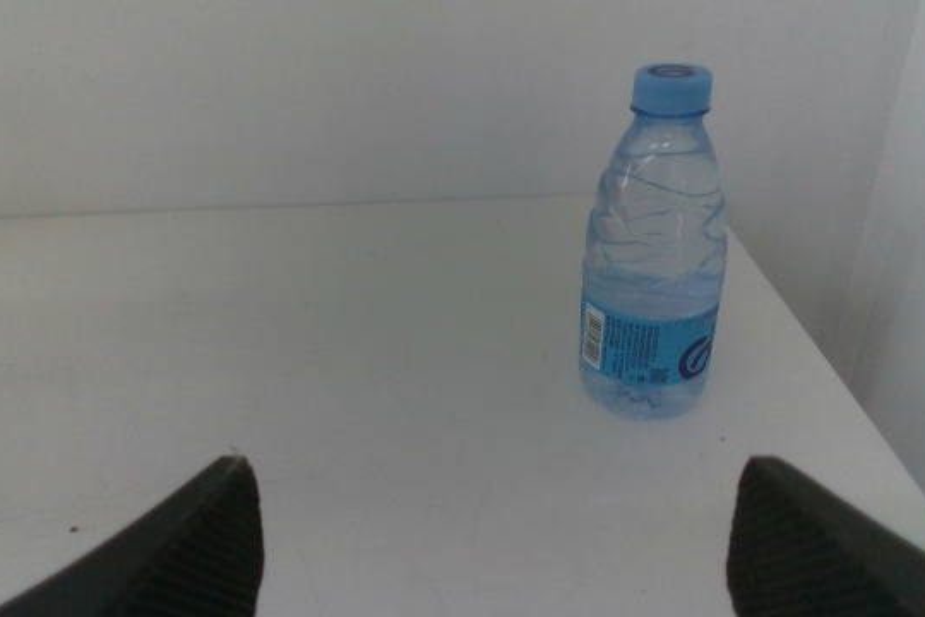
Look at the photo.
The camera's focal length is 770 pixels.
Question: distance camera the bottle at (655,233)
[centimeters]
Answer: 34.1 centimetres, roughly.

Question: Which way and how far, horizontally and vertically, to line the fingers up with the blue cap at (670,84) (centimeters)?
Answer: Correction is 7.9 centimetres to the right and 5.0 centimetres up.

Question: How far is the bottle at (655,233) laterally from where the fingertips are (centimeters)?
Answer: Maybe 8.2 centimetres to the right.

Question: Given the gripper's current pointing direction, how far ahead of the fingertips is the blue cap at (670,84) (centimeters)?
Answer: Around 22.1 centimetres forward.

